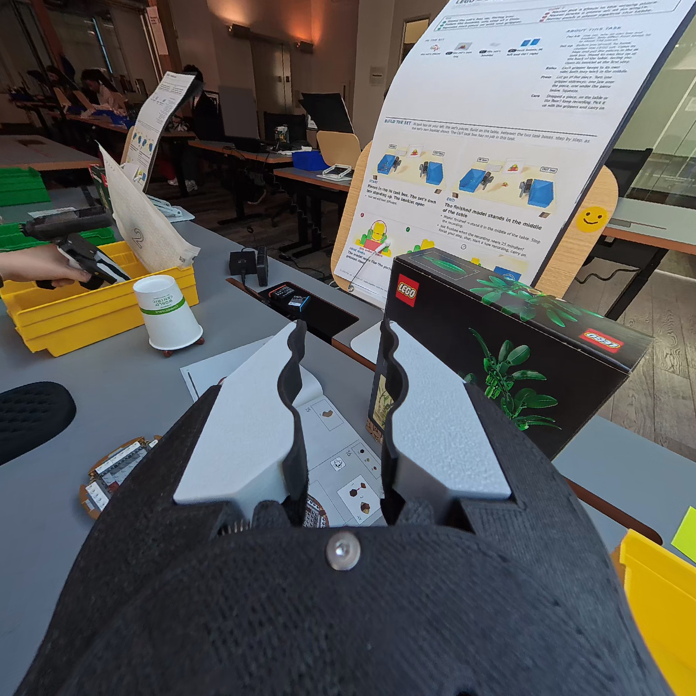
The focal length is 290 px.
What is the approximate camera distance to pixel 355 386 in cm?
50.0

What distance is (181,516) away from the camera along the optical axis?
0.194 ft

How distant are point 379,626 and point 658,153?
164.67 inches

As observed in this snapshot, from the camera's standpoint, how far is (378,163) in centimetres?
43.3

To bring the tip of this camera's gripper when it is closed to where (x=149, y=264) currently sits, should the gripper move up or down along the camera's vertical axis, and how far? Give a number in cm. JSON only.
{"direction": "up", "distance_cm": 17.0}

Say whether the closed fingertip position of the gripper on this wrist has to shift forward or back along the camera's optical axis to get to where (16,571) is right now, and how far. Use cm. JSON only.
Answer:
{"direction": "forward", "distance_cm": 13.5}

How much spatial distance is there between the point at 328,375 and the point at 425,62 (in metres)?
0.468

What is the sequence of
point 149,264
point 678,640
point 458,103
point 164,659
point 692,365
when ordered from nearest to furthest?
point 164,659 → point 678,640 → point 458,103 → point 149,264 → point 692,365

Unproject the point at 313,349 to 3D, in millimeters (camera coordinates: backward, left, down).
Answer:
(-570, 68, 3)

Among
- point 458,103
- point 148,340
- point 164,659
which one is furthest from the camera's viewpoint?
point 148,340

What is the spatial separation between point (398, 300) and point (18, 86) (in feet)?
23.800

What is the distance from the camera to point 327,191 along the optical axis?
6.876 ft

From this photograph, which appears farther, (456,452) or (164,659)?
(456,452)

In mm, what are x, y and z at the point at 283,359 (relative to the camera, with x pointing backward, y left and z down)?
(-105, 23, 4)

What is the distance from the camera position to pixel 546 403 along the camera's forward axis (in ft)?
0.678

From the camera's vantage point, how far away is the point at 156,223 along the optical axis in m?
0.565

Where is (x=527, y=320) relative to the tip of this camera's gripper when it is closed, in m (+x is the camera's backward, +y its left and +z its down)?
(-0.047, -0.125, -0.006)

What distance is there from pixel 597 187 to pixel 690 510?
0.415 metres

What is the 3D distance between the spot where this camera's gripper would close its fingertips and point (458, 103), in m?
0.381

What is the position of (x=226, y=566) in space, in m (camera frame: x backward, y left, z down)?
(-0.048, 0.020, 0.036)

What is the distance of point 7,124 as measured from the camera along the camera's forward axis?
415.5 centimetres

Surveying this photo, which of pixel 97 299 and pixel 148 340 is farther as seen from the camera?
pixel 148 340

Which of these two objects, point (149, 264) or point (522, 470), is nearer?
point (522, 470)

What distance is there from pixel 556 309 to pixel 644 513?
0.351m

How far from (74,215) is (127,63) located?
7.206 metres

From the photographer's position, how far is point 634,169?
1707 mm

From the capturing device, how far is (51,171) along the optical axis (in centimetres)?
146.4
